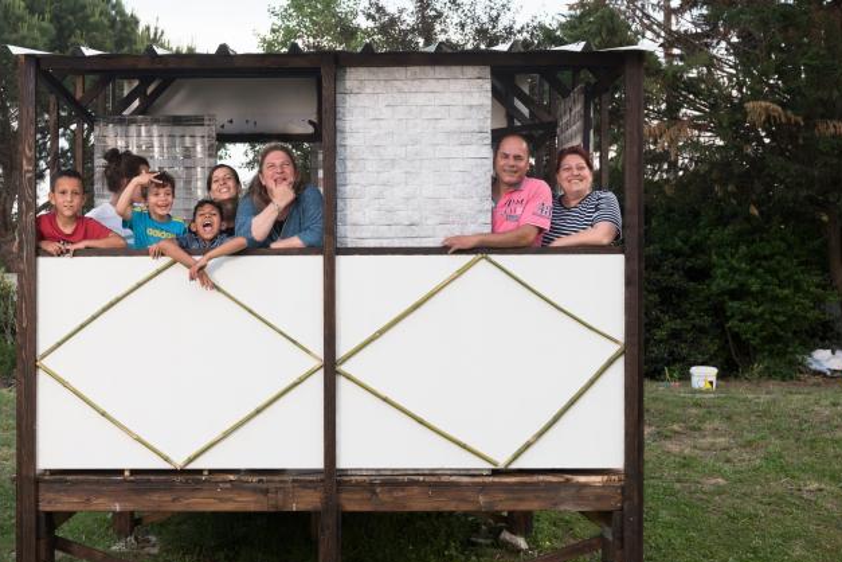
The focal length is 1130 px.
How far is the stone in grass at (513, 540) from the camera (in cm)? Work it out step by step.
Endpoints: (499, 533), (529, 548)
True size ≈ 28.7 cm
Size in pixels = √((529 - 499)² + (548 - 533)²) = 34 px
Distance = focal length × true size / size in pixels = 1130 × 28.7 / 34 = 953.9 cm
